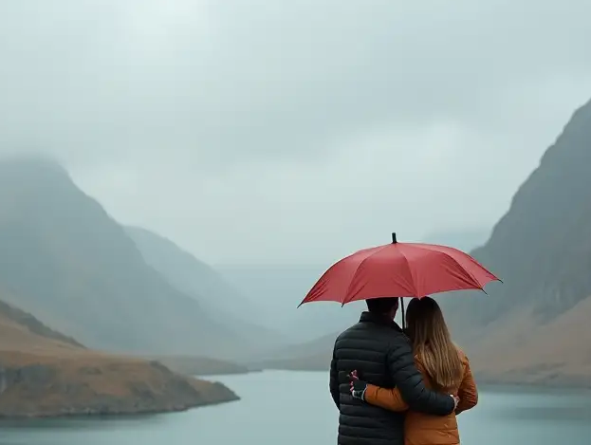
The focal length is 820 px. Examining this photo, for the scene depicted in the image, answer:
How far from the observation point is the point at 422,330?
24.2 feet

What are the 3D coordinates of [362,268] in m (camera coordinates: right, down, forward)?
(0.59, 0.42, 7.45)

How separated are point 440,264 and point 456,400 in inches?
48.6

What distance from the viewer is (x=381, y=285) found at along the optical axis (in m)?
7.28

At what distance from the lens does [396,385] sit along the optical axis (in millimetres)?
7086

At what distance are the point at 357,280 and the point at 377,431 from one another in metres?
1.33

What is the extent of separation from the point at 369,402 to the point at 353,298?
3.10ft

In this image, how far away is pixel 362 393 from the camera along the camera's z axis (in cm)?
711

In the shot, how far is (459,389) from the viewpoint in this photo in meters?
7.45

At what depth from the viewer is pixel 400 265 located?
24.2 feet

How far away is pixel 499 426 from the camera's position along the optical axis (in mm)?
78278

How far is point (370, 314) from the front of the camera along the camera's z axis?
743cm

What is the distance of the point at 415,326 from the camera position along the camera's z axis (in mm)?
7419

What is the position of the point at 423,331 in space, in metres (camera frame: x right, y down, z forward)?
(1.12, 0.98, 7.36)

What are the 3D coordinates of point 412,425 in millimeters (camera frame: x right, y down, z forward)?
(1011, 1782, 7206)
